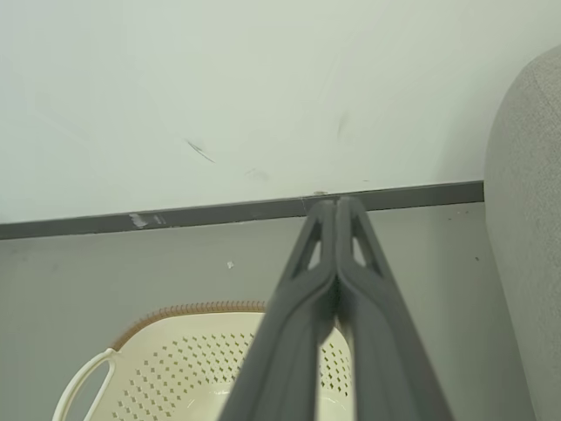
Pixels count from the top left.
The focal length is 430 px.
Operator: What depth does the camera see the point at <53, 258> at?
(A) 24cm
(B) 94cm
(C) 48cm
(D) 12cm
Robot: B
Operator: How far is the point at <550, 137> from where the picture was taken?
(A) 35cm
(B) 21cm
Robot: A
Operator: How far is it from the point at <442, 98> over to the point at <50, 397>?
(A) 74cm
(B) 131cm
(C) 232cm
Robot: A
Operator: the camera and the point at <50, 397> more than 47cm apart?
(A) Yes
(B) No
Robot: A
